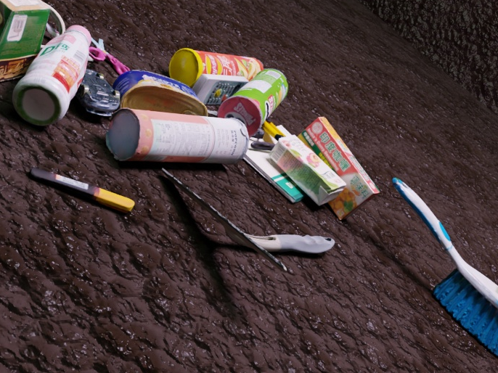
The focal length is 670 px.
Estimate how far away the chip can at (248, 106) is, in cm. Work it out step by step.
Opposite edges: (277, 69), (238, 119)
Physical size across the view ≈ 10.8 cm
Size in pixels = √((277 − 238)² + (119 − 69)²) = 63 px
Depth = focal length × physical size ÷ size in pixels = 670 × 10.8 ÷ 63 = 114.9 cm
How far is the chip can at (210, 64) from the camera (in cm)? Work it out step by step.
Opposite edges: (171, 56), (262, 70)
Physical size across the view ≈ 16.9 cm
Size in pixels = √((262 − 171)² + (70 − 56)²) = 92 px
Depth = focal length × physical size ÷ size in pixels = 670 × 16.9 ÷ 92 = 123.1 cm
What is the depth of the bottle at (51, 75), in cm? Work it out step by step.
Opposite edges: (78, 25), (29, 123)
Physical size across the view ≈ 14.6 cm
Size in pixels = √((78 − 29)² + (123 − 25)²) = 110 px
Depth = focal length × physical size ÷ size in pixels = 670 × 14.6 ÷ 110 = 88.9 cm
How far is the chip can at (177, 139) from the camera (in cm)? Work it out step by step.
Opposite edges: (105, 134), (249, 139)
Physical size across the view ≈ 20.0 cm
Size in pixels = √((249 − 105)² + (139 − 134)²) = 144 px
Depth = focal length × physical size ÷ size in pixels = 670 × 20.0 ÷ 144 = 93.1 cm
